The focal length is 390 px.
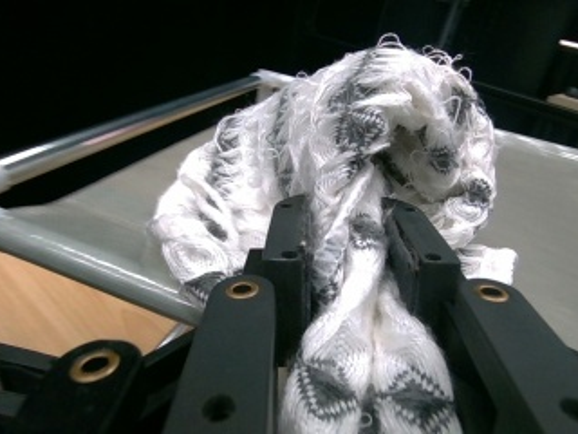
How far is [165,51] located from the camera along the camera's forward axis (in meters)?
1.12

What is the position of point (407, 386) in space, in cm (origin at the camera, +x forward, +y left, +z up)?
(6.4, -2.0, -2.8)

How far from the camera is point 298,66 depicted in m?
1.53

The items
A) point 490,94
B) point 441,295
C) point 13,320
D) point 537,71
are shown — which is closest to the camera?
point 441,295

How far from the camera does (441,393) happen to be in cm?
6.2

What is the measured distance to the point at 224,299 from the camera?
0.221ft

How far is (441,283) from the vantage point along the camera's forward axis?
73 mm

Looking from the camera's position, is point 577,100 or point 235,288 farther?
point 577,100

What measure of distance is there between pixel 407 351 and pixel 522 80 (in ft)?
5.58

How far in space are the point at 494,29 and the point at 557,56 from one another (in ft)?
1.06

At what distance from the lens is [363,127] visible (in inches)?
3.73

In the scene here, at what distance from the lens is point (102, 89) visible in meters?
1.02

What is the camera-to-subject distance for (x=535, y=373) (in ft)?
0.17

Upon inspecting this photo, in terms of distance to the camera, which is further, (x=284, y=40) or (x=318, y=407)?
(x=284, y=40)

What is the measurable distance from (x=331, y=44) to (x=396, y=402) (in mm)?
1556

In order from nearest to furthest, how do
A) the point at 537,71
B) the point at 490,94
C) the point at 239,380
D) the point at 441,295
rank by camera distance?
1. the point at 239,380
2. the point at 441,295
3. the point at 490,94
4. the point at 537,71

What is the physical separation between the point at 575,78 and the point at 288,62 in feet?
3.49

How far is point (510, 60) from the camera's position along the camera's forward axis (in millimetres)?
1478

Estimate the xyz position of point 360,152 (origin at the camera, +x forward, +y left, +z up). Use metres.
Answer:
(0.094, -0.017, 0.016)

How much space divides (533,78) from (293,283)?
1675mm

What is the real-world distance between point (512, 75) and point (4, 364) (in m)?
1.75

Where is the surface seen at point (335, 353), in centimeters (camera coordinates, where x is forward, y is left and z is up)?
(6.8, -0.8, -2.4)

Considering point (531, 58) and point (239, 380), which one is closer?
point (239, 380)
